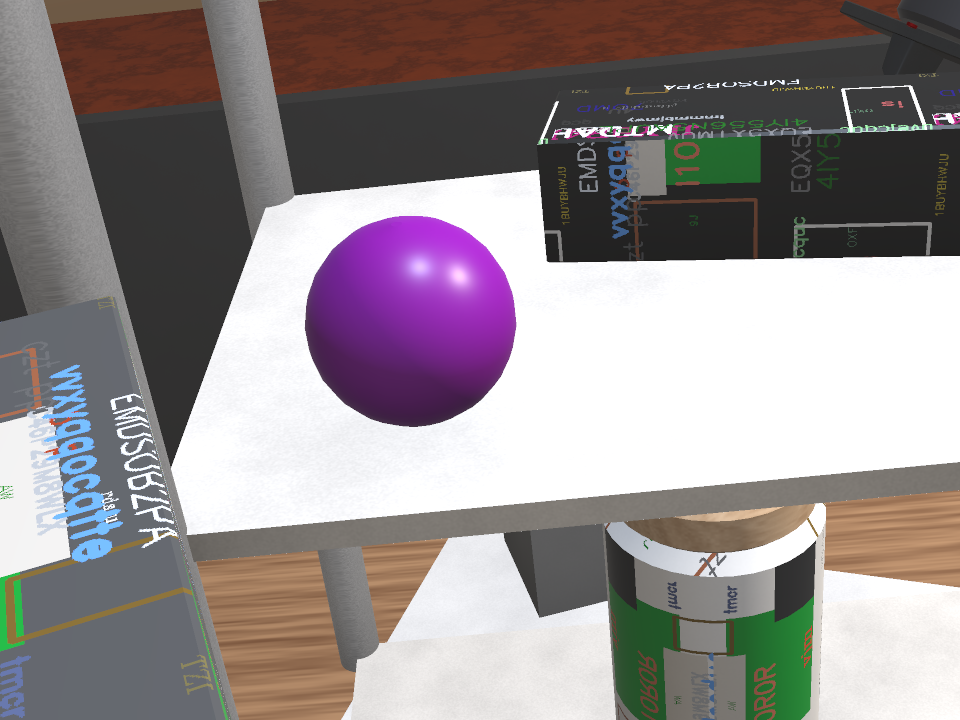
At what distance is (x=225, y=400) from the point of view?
0.987 ft

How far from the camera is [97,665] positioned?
0.406ft

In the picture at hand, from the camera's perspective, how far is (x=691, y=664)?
380mm

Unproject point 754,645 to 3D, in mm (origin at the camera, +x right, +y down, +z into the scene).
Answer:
(83, 86, 375)

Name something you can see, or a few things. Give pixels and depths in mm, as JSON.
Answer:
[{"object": "ball", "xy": [410, 321], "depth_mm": 252}]

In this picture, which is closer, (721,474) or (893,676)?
(721,474)

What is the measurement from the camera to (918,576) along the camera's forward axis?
527 mm

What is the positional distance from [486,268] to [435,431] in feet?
0.132

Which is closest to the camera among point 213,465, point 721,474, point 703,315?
point 721,474

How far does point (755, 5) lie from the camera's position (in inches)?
151.28

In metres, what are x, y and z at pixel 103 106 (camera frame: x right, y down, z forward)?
(-1.100, -0.741, 3.618)

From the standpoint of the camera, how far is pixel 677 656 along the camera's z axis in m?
0.381

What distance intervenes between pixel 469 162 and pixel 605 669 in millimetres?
361

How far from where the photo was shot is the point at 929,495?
57.5 centimetres

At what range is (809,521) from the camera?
37.4 centimetres

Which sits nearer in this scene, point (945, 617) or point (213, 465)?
point (213, 465)

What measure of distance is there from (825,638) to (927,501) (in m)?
0.116

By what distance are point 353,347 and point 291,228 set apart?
147 mm
